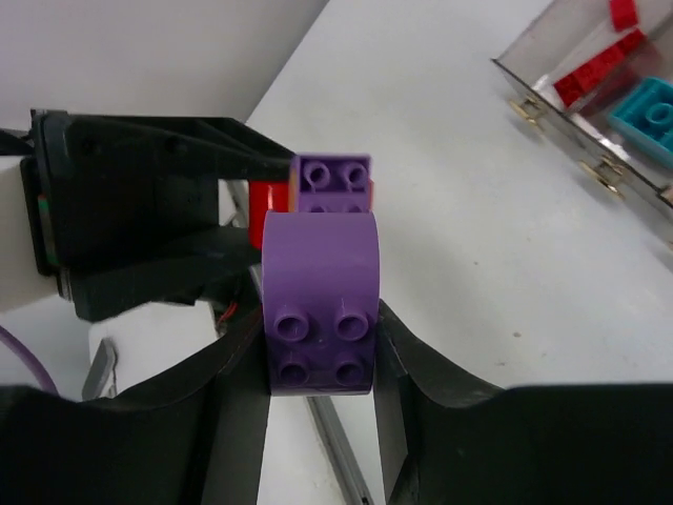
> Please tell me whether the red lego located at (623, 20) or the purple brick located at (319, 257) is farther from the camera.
the red lego
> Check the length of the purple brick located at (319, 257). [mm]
55 millimetres
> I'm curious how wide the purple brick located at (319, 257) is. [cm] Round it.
3 centimetres
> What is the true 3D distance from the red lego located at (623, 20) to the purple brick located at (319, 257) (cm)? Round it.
34 centimetres
